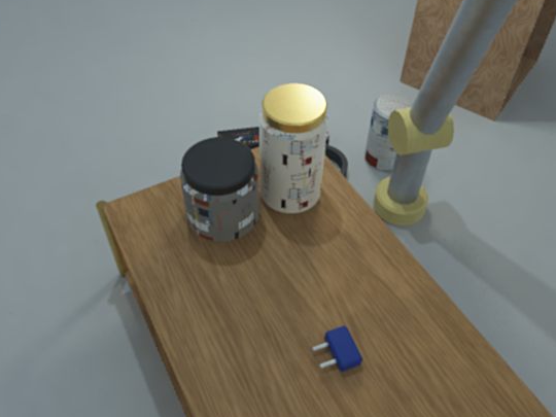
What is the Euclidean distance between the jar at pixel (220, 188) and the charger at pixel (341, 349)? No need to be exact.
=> approximately 21 centimetres
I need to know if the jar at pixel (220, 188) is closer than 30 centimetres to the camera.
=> no
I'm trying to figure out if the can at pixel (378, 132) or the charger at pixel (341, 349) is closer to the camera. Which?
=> the charger
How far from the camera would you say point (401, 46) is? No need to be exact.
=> approximately 120 centimetres
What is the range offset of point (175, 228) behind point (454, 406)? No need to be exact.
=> approximately 13 centimetres
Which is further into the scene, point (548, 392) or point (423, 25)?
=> point (423, 25)
